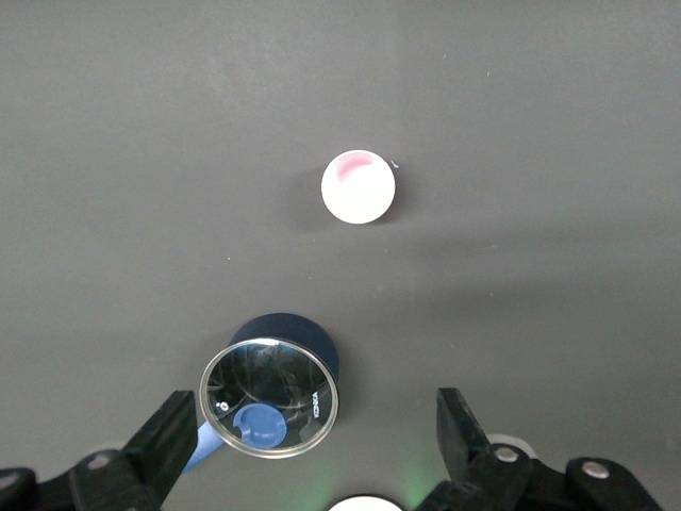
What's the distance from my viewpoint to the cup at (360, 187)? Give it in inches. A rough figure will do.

Approximately 18 in.

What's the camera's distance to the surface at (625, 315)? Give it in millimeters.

Approximately 538 mm.

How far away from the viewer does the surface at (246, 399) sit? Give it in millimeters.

Approximately 508 mm.

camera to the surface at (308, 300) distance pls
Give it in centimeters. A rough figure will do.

Approximately 55 cm.

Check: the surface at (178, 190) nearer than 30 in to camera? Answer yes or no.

Yes.

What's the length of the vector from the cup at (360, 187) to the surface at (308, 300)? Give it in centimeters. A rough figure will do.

Approximately 18 cm.

